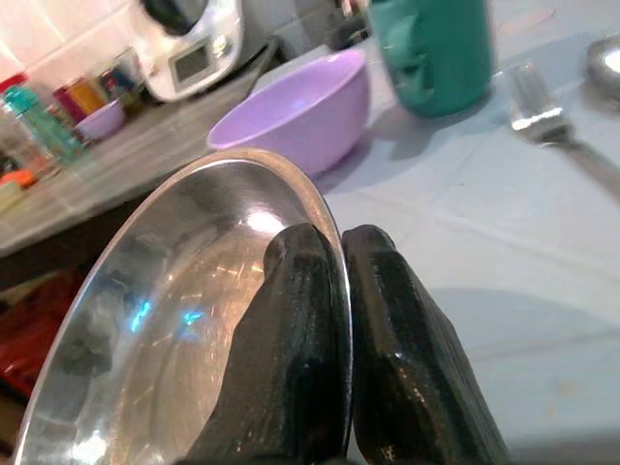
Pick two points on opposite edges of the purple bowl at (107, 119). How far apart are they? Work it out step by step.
Real span ≈ 11.8 cm
Edge pixels: (83, 134), (123, 110)
Span in the image = √((123 - 83)² + (134 - 110)²) = 47 px
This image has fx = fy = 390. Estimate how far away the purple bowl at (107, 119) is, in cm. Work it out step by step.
Distance from the camera = focal length · real span / span in the image = 390 · 11.8 / 47 = 97.9 cm
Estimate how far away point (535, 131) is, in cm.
21.7
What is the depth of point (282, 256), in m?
0.08
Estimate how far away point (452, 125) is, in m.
0.26
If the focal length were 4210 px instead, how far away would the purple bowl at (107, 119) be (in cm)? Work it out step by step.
Distance from the camera = focal length · real span / span in the image = 4210 · 11.8 / 47 = 1057.0 cm
